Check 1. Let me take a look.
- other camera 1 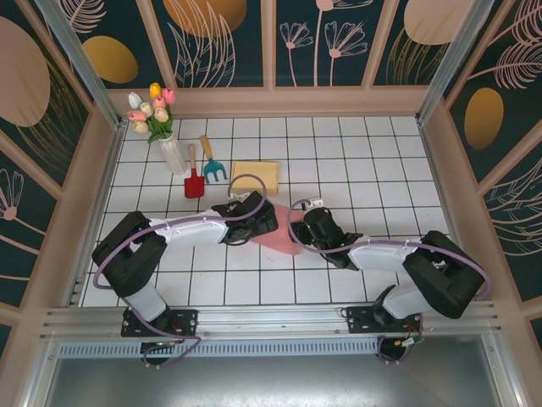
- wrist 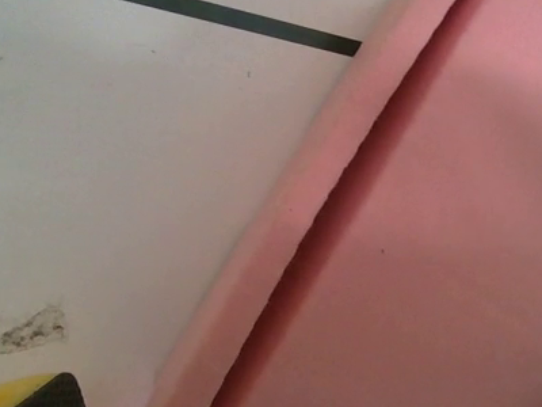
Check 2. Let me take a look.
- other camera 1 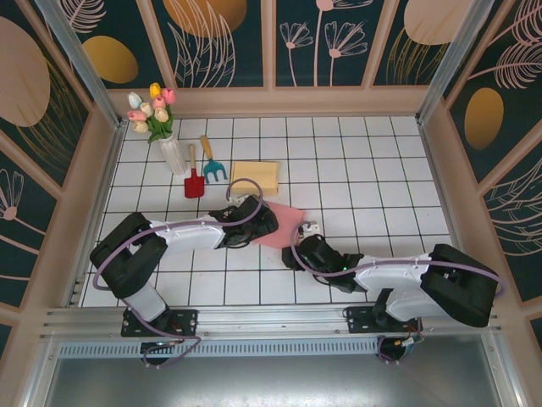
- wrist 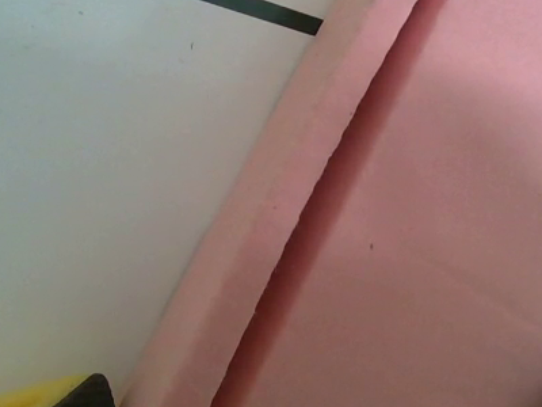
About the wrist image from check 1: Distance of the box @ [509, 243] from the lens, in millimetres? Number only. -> 86
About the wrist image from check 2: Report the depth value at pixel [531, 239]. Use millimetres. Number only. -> 86
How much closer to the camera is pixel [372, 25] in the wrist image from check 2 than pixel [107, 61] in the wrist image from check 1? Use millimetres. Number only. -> 35
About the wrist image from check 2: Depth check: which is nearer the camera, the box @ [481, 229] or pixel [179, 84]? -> box @ [481, 229]
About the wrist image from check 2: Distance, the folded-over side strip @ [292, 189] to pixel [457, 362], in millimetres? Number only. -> 39
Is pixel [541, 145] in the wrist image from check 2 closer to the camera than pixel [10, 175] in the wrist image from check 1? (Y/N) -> Y
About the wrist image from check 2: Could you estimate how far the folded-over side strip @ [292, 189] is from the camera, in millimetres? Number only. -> 75
